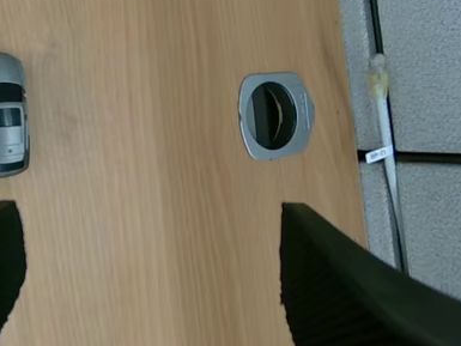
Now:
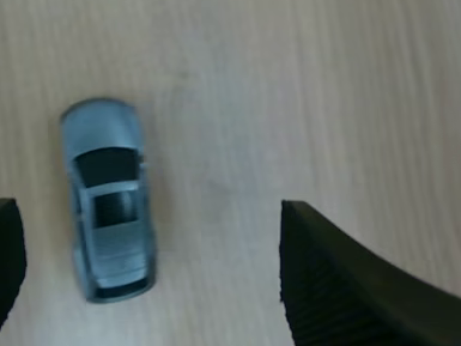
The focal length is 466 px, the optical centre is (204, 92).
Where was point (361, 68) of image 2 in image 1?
[164, 53]
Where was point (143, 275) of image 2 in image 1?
[22, 159]
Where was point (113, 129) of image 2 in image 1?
[7, 72]
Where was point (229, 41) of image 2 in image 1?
[83, 26]
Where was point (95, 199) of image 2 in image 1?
out of view
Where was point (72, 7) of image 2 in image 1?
out of view
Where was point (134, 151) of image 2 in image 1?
[21, 86]
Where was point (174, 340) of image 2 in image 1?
[35, 208]
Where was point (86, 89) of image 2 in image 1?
out of view
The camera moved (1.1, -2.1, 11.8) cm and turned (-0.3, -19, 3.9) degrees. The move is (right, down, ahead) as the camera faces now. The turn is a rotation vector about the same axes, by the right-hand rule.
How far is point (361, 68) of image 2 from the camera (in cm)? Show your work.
In image 1: (164, 53)
Lens distortion: small
With the camera's turn undone = (164, 53) rotated by (0.3, 19, -3.9) degrees = (318, 47)
Parallax in x = 318 − 361 = -43 px
Pixels from centre = 318 − 204 = 114 px
Depth = (focal length × move right − pixels from centre × move ahead) / parallax = (466 × 1.1 − 114 × 11.8) / (-43) = (512.6 − 1345.2) / (-43) = -832.6 / (-43) = 19.4 cm
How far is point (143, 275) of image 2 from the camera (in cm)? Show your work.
In image 1: (22, 159)
Lens distortion: small
With the camera's turn undone = (22, 159) rotated by (0.3, 19, -3.9) degrees = (189, 158)
Parallax in y = 158 − 275 = -117 px
Pixels from centre = 158 − 92 = 66 px
Depth = (focal length × move down − pixels from centre × move ahead) / parallax = (466 × (-2.1) − 66 × 11.8) / (-117) = (-978.6 − 778.8) / (-117) = -1757.4 / (-117) = 15.0 cm
